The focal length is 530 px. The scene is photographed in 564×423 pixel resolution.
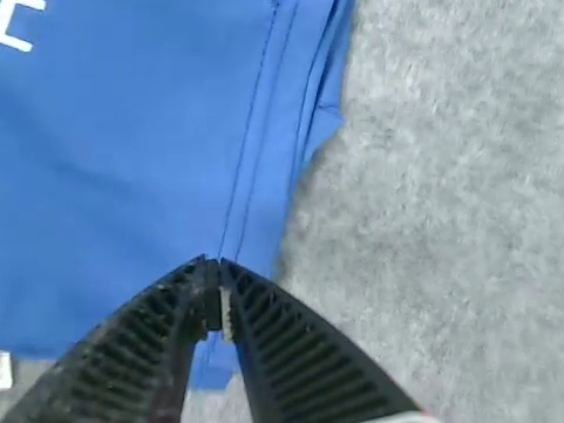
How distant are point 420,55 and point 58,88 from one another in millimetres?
127

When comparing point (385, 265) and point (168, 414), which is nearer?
point (168, 414)

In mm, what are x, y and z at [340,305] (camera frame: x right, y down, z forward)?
(22, 35, 202)

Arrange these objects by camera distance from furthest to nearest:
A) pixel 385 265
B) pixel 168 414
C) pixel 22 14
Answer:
1. pixel 385 265
2. pixel 22 14
3. pixel 168 414

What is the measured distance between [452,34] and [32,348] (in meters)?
0.185

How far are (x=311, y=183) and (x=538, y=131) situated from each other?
93mm

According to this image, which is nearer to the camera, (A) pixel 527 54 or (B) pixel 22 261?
(B) pixel 22 261

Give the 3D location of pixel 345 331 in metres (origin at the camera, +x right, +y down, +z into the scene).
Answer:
(0.024, 0.045, 0.204)

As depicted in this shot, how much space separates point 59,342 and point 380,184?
127 mm

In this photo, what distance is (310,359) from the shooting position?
9.8cm

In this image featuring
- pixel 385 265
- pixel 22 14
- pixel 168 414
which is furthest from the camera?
pixel 385 265

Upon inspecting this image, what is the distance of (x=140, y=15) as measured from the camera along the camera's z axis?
17.3cm

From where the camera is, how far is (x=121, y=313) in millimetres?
106

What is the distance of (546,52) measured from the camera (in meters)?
0.208

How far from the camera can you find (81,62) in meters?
0.171

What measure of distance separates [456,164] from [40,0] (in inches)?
6.16

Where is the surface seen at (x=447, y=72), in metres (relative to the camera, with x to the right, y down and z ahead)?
(0.061, -0.052, 0.200)

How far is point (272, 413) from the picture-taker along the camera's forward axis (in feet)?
0.288

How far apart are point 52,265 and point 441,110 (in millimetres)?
150

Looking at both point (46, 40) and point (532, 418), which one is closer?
point (46, 40)

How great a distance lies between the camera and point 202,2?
177mm

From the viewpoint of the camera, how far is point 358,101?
0.636 ft

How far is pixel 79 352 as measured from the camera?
95mm
